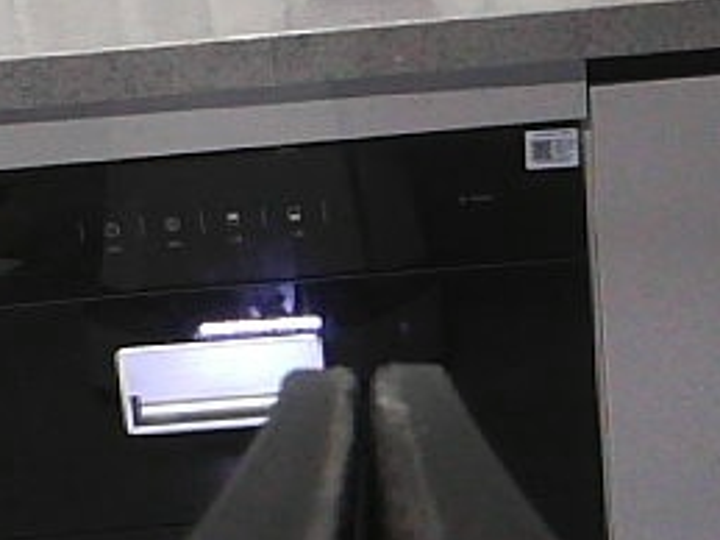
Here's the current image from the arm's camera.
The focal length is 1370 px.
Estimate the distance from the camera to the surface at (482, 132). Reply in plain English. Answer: Roughly 101.7 cm.
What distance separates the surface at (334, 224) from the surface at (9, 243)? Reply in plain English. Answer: The distance is about 24.9 cm.
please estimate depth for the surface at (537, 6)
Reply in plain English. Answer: 97.8 cm or so.
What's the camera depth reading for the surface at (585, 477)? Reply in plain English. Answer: That's 112.6 cm.
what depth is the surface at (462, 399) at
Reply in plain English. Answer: It's 110.3 cm away.
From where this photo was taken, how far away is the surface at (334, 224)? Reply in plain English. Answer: The depth is 105.0 cm.
